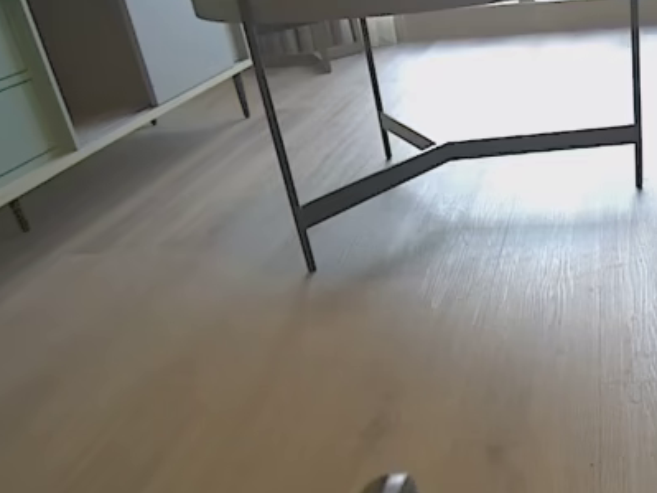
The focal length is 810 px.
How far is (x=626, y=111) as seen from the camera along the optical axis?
207.3cm

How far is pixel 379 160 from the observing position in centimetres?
206.8

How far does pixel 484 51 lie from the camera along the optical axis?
309.7cm

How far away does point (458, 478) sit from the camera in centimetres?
88.6

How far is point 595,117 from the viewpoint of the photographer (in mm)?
2064

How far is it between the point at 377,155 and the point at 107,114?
63.0cm

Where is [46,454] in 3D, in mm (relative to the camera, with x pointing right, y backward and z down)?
(-351, -1160, 270)

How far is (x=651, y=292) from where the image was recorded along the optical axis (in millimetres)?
1172

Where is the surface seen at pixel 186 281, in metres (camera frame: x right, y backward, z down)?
(-0.242, -1.605, 0.067)

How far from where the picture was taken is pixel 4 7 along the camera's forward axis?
5.956 ft

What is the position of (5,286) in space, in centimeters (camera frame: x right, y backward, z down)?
(-59.0, -178.2, 8.5)

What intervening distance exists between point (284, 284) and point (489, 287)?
0.376 meters

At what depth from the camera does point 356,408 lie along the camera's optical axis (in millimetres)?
1073

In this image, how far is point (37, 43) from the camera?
1.837 m

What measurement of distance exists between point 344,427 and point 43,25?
1.477 metres
